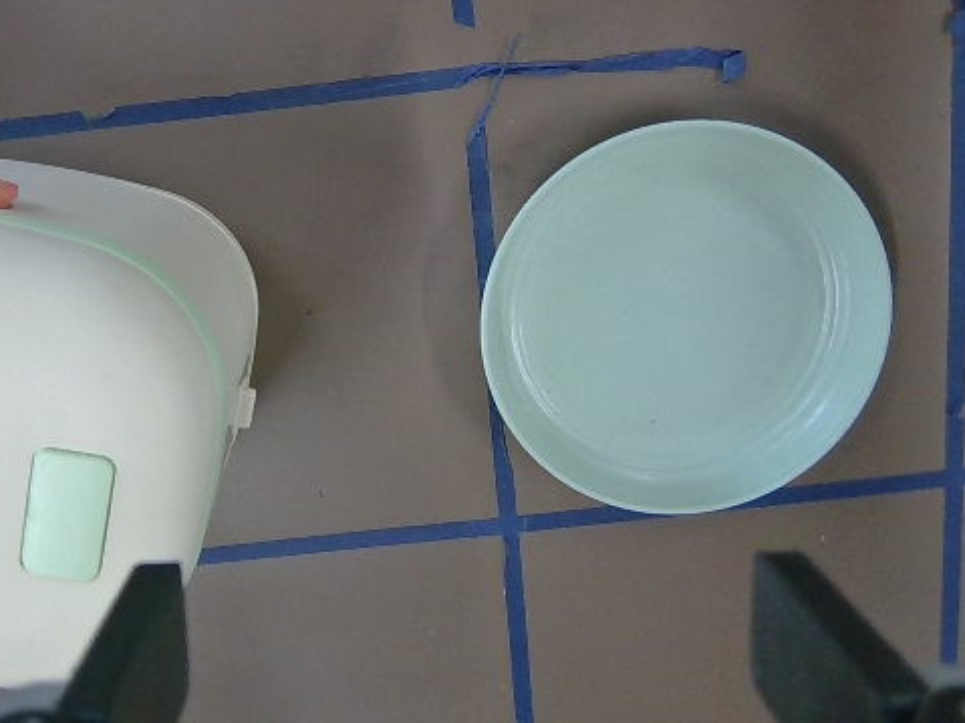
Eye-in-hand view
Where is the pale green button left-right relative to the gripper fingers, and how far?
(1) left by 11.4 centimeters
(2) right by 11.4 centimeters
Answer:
(1)
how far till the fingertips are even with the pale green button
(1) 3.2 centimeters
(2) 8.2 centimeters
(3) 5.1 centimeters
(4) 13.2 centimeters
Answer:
(4)
